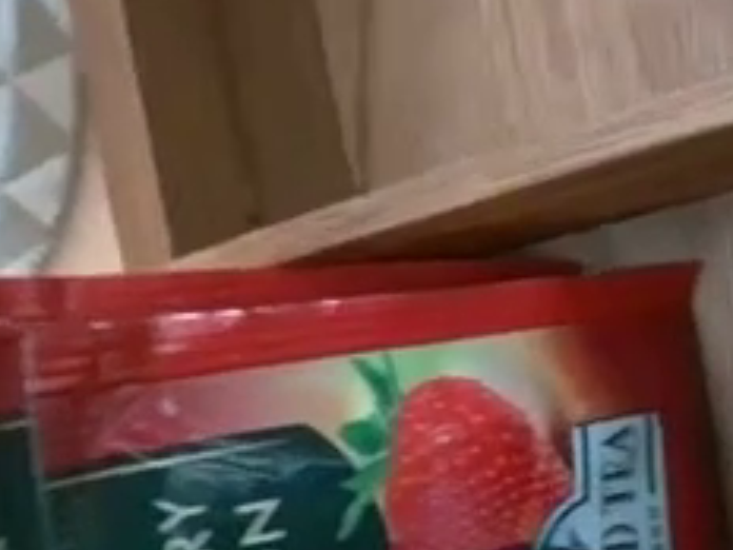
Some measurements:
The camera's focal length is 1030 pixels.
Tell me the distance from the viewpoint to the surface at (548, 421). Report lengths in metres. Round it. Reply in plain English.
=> The estimated depth of the surface at (548, 421) from the camera is 0.10 metres.
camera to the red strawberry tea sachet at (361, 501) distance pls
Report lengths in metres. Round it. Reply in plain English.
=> Measured from the camera, the red strawberry tea sachet at (361, 501) is 0.09 metres away.
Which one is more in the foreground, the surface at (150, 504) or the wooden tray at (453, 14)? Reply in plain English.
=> The nearer to the camera, of the surface at (150, 504) and the wooden tray at (453, 14), is the surface at (150, 504).
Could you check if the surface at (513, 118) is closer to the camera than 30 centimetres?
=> Yes
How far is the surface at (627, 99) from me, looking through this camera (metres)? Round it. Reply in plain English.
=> The camera sees the surface at (627, 99) at a depth of 0.13 metres.
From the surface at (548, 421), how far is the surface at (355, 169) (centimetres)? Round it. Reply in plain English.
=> The segment joining the surface at (548, 421) and the surface at (355, 169) has a length of 7 centimetres.
